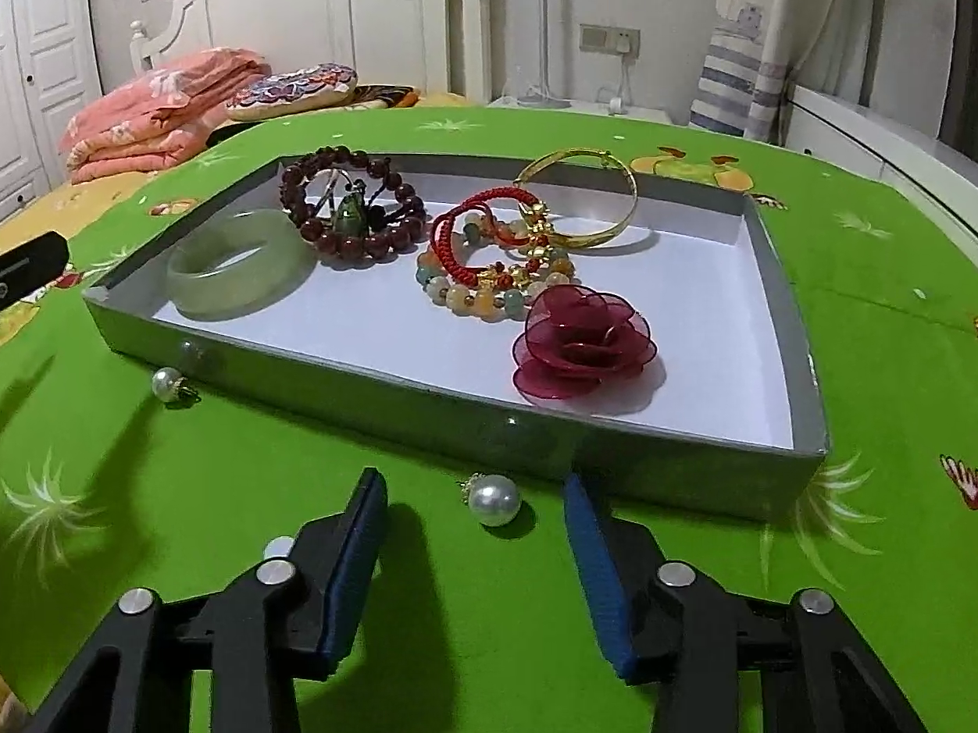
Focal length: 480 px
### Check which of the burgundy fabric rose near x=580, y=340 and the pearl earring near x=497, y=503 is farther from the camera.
the burgundy fabric rose

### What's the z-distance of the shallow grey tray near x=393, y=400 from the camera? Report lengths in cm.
about 12.7 cm

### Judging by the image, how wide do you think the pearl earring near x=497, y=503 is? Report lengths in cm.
about 1.5 cm

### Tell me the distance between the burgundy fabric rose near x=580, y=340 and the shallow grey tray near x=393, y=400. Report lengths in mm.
about 60 mm

